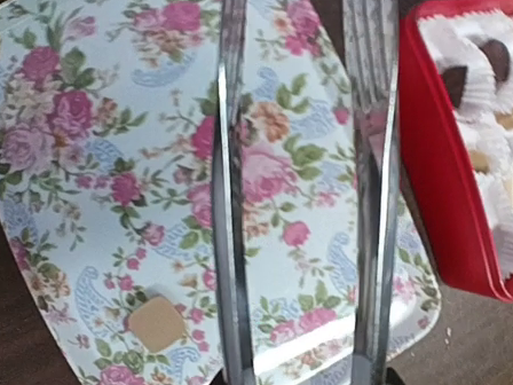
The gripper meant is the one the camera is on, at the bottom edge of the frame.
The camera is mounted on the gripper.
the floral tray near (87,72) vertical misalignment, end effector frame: up 66 mm
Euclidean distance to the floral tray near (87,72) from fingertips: 198 mm
